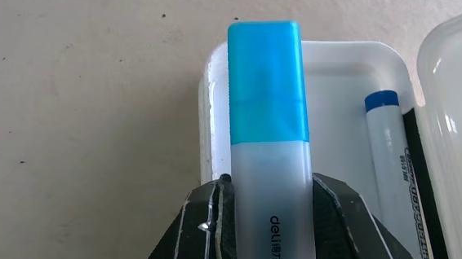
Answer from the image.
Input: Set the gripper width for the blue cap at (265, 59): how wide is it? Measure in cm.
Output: approx. 2.2 cm
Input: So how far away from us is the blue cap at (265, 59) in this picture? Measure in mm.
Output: approx. 93 mm
